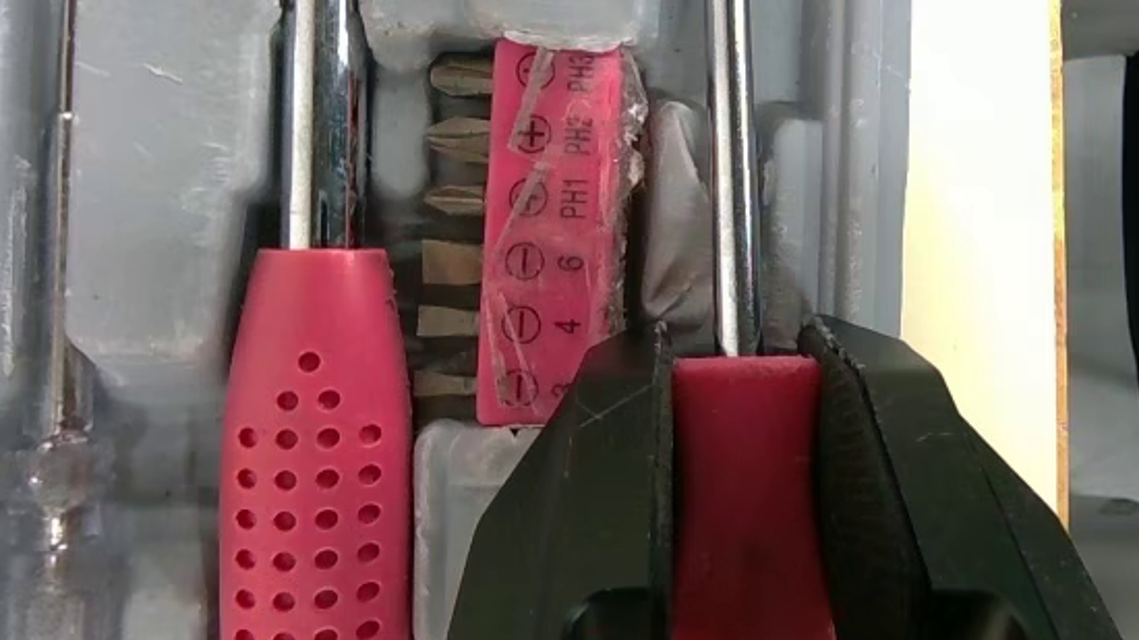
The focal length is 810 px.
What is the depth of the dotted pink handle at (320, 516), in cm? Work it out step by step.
True span ~ 2.2 cm
Edge pixels: (220, 516), (409, 516)
Span in the image = 409 - 220 = 189 px
Distance = focal length * true span / span in the image = 810 * 2.2 / 189 = 9.4 cm
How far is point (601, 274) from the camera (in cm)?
10.2
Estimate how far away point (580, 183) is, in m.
0.102
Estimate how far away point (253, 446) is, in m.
0.096
